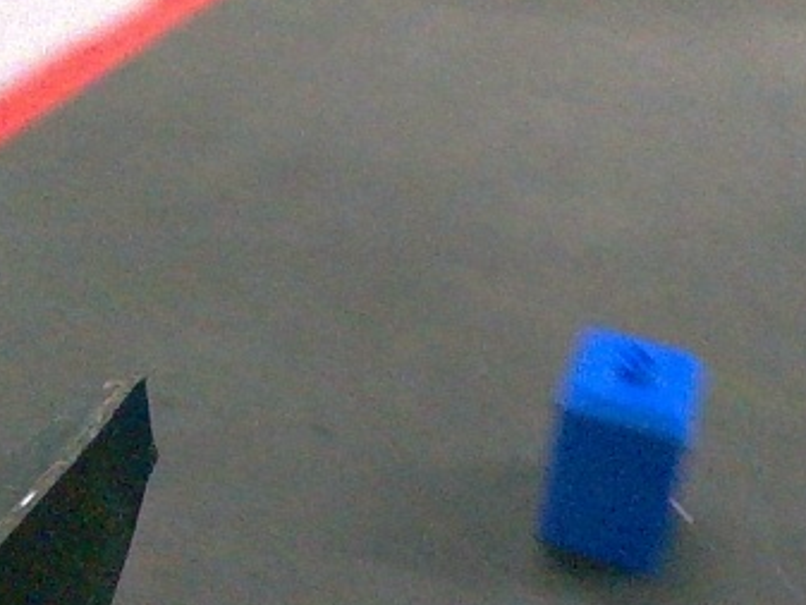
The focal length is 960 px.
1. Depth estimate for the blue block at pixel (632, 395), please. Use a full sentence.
In camera coordinates, the blue block at pixel (632, 395) has a depth of 328mm.
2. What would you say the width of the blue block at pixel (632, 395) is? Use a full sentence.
Side to side, the width of the blue block at pixel (632, 395) is about 43mm.
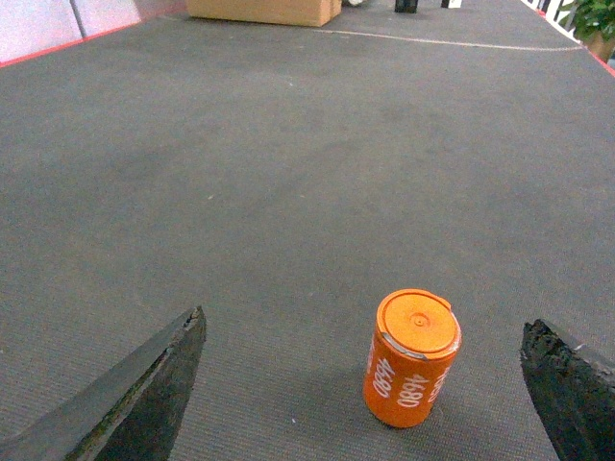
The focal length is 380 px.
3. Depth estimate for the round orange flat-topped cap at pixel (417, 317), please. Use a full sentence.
In camera coordinates, the round orange flat-topped cap at pixel (417, 317) has a depth of 204mm.
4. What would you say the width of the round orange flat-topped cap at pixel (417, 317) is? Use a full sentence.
Side to side, the width of the round orange flat-topped cap at pixel (417, 317) is about 41mm.
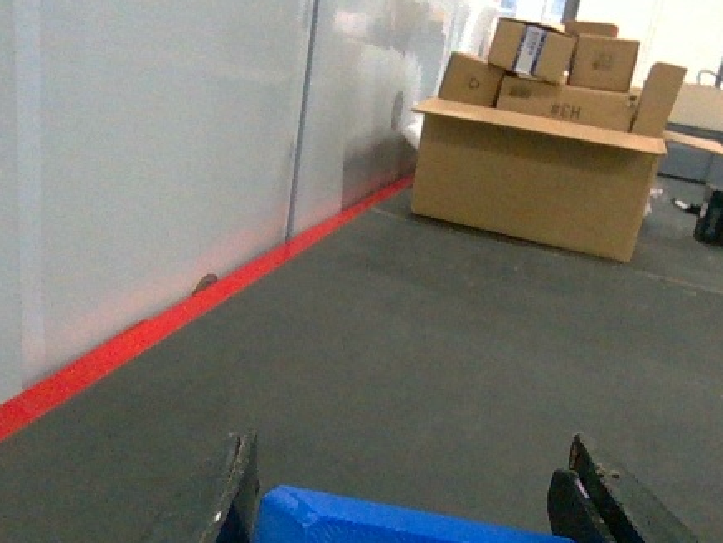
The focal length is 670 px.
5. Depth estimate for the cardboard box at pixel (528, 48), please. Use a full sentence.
In camera coordinates, the cardboard box at pixel (528, 48) has a depth of 1297mm.
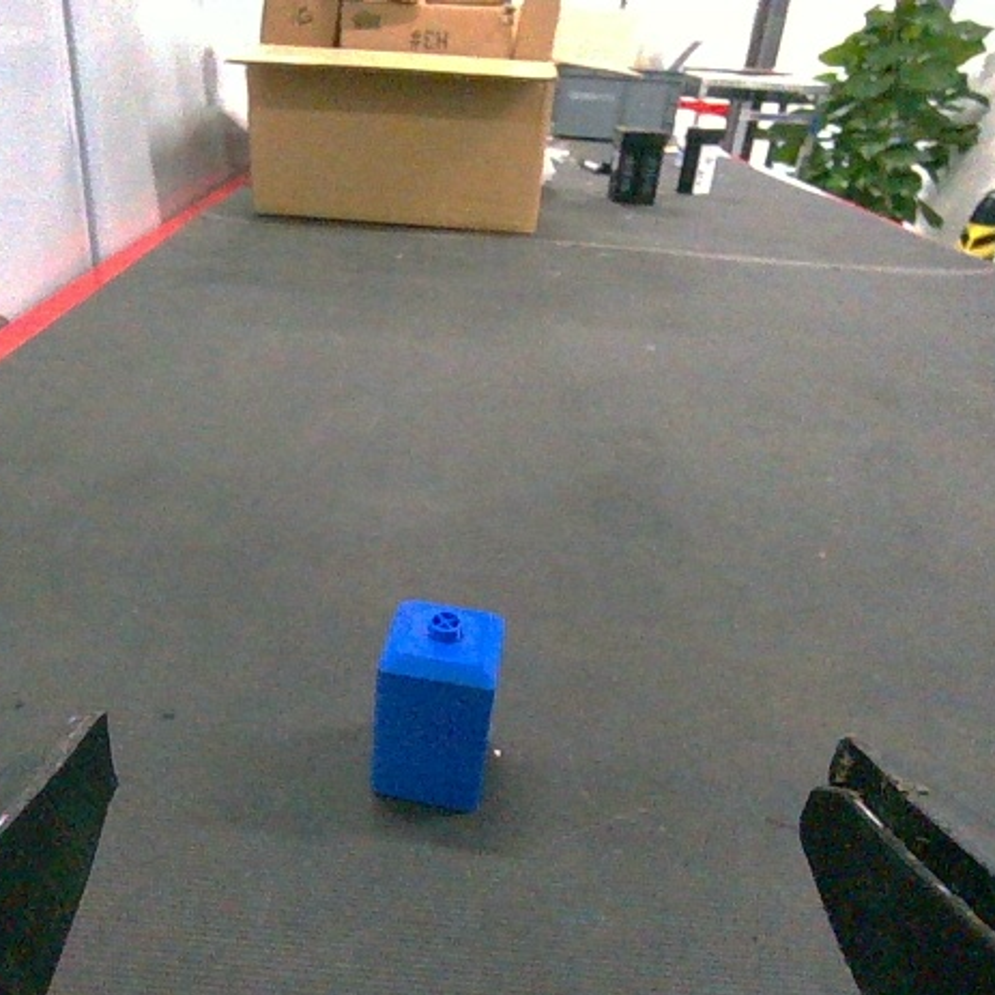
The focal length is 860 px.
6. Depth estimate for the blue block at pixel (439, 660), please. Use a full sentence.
In camera coordinates, the blue block at pixel (439, 660) has a depth of 328mm.
